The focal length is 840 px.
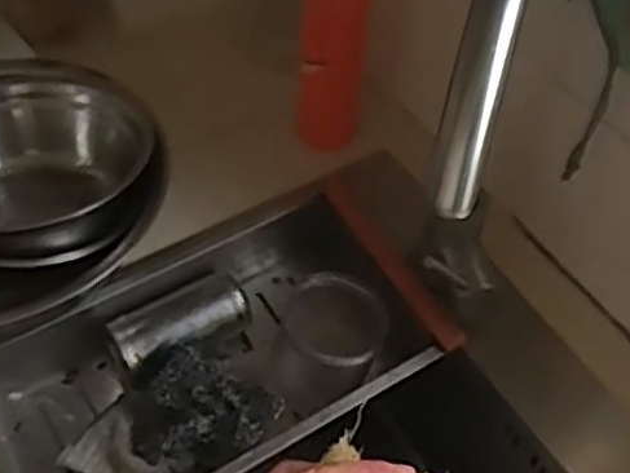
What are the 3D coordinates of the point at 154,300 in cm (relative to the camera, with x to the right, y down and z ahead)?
(-13.4, 5.3, 71.0)

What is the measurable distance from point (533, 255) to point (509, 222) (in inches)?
1.41

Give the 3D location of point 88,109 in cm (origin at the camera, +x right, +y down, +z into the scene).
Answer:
(-18.4, -10.4, 68.6)

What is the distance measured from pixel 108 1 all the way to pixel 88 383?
41.0cm

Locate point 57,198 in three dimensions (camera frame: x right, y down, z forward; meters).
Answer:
(-0.224, -0.033, 0.738)

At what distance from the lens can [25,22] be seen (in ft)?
2.803

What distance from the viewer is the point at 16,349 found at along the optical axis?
67.6cm

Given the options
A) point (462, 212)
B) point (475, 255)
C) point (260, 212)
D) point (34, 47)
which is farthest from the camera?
point (34, 47)

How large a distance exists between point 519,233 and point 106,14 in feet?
1.603

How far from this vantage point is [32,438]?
67.7cm

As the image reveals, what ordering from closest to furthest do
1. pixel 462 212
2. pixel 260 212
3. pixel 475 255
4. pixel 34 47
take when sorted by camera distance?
pixel 462 212, pixel 475 255, pixel 260 212, pixel 34 47

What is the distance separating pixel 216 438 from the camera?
2.094ft

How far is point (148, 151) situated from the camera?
2.185ft

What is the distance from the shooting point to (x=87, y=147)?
0.703 metres

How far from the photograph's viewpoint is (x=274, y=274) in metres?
0.778

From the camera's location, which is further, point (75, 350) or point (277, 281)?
point (277, 281)

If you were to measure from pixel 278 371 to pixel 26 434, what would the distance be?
0.675ft

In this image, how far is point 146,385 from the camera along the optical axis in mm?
662

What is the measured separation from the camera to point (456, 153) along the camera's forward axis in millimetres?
363

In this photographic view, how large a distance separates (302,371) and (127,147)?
23.5cm

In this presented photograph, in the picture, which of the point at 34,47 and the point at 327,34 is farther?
the point at 34,47

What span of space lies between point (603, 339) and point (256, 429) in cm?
30.7

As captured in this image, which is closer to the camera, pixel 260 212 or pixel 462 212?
pixel 462 212
